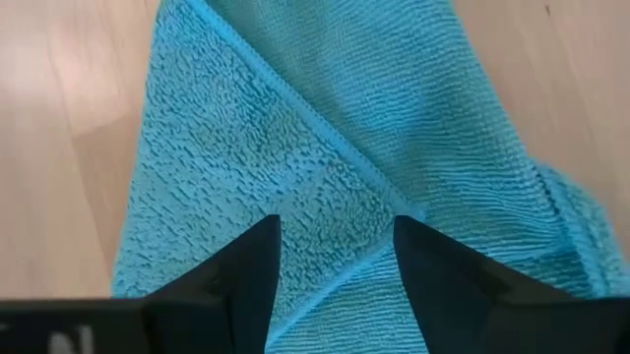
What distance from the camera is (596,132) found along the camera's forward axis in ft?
0.314

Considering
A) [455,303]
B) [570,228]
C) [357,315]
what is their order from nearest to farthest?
[455,303] → [570,228] → [357,315]

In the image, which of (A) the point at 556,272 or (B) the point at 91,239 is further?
(B) the point at 91,239

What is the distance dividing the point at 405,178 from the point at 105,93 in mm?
146

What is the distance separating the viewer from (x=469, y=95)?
10.1 centimetres

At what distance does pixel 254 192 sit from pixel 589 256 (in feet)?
0.367

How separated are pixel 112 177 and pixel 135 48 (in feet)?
0.206

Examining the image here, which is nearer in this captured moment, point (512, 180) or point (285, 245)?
point (512, 180)

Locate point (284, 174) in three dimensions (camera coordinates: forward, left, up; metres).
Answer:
(0.124, 0.011, 0.001)

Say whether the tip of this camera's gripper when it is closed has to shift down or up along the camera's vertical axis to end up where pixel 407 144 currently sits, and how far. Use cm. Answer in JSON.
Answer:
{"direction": "up", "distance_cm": 3.0}

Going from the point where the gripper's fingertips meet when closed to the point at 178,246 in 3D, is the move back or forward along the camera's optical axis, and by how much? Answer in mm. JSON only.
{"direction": "forward", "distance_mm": 28}

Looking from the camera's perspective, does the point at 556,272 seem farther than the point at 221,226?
No

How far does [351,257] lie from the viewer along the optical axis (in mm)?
119

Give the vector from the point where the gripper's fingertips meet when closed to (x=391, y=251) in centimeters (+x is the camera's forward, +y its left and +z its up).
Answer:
(0.6, -1.8, -0.8)

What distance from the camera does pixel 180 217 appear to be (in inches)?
5.38

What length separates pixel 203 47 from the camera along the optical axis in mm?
130

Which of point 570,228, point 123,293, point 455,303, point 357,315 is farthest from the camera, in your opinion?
point 123,293

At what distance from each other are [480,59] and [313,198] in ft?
0.242

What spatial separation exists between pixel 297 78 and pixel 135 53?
8.3 cm

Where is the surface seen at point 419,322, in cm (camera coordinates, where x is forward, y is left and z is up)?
(8.9, -3.0, -4.0)

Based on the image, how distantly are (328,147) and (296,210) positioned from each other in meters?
0.027

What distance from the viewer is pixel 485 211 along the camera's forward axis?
104mm

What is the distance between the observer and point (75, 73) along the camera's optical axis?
160 millimetres

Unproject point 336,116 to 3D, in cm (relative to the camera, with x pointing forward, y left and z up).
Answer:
(11.8, -0.8, 2.2)

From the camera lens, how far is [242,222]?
13.0cm

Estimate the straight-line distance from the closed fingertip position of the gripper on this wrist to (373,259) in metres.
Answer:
0.018

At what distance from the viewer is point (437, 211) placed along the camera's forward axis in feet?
0.359
